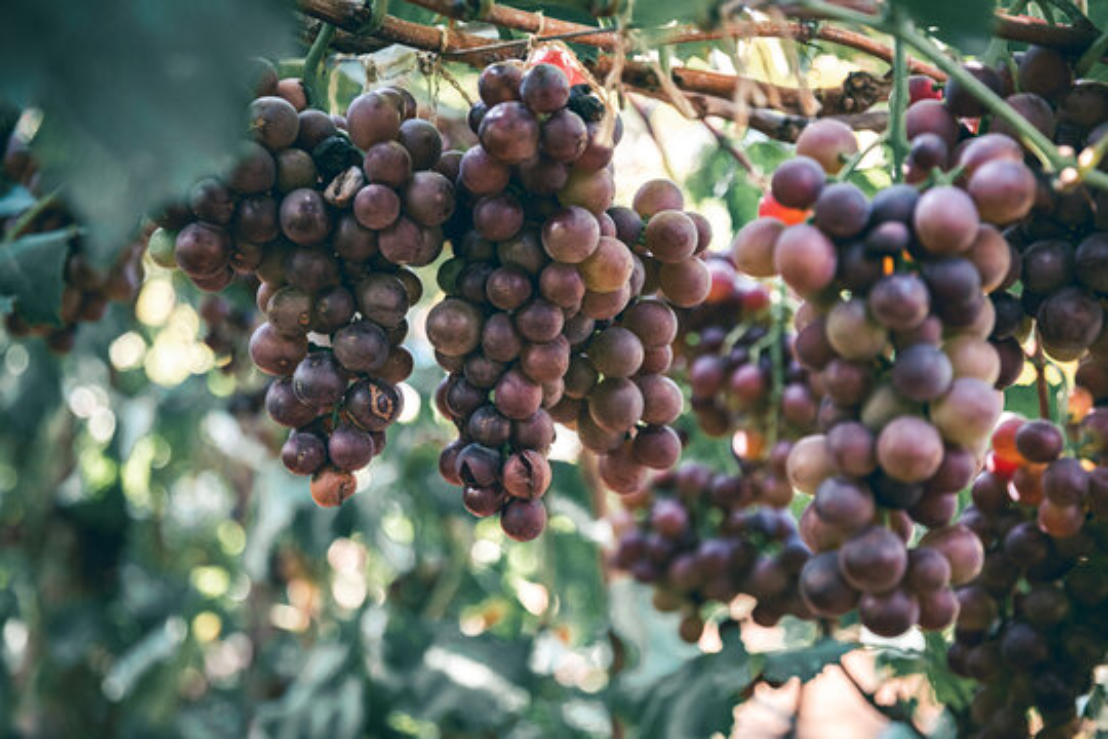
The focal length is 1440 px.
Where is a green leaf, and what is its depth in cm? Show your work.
Position in the image: (803, 659)
Edge pixels: (762, 672), (854, 647)
Size in the image = √((854 − 762)² + (672 − 647)²) = 95 px
True size ≈ 4.4 cm
Distance from the camera = focal length × true size ÷ size in the image = 1440 × 4.4 ÷ 95 = 66.7 cm
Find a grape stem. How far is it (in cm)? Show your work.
Position in the image: (776, 360)
Edge pixels: (770, 448), (780, 278)
Size in the image = √((780 − 770)² + (448 − 278)²) = 170 px
True size ≈ 8.0 cm
Distance from the camera = focal length × true size ÷ size in the image = 1440 × 8.0 ÷ 170 = 67.8 cm
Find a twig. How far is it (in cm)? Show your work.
Position in the image: (632, 70)
Edge pixels: (304, 9), (879, 99)
Size in the image = √((879 − 304)² + (99 − 9)²) = 582 px
True size ≈ 23.1 cm
Distance from the camera = focal length × true size ÷ size in the image = 1440 × 23.1 ÷ 582 = 57.2 cm
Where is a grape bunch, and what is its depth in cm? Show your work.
Position in the image: (889, 378)
Edge pixels: (893, 633), (914, 107)
Size in the image = √((914 − 893)² + (633 − 107)²) = 526 px
True size ≈ 16.3 cm
Distance from the camera = focal length × true size ÷ size in the image = 1440 × 16.3 ÷ 526 = 44.6 cm
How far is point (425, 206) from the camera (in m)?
0.47
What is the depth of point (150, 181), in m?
0.34
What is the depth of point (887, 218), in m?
0.44
